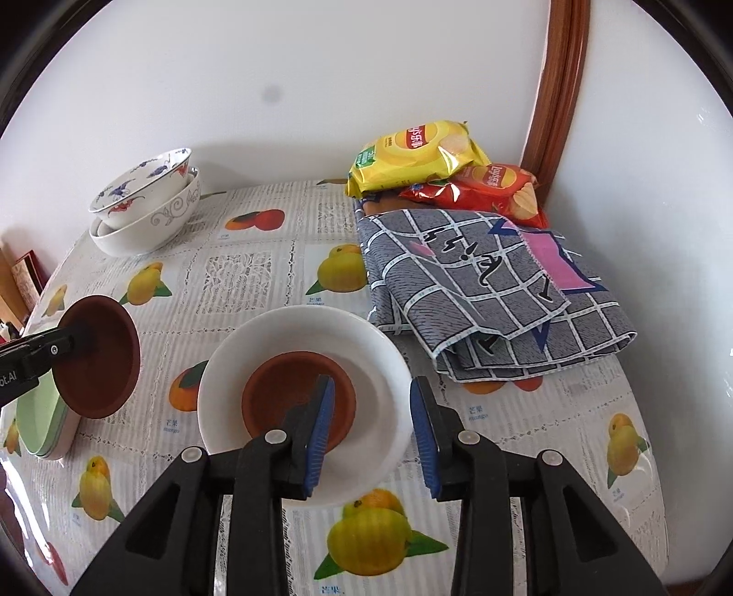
Looking through the camera, the white bowl located at (380, 353) is about 0.169 m away.
The estimated depth of the folded grey checked cloth located at (485, 284) from the camera is 0.249 m.
The depth of the spot at (265, 476) is 0.060 m.
The camera is separated from the spot at (192, 250) by 0.298 m.
The spot at (181, 298) sits 0.256 m from the camera.
Checking the spot at (399, 503) against the spot at (298, 187), the one with less depth is the spot at (399, 503).
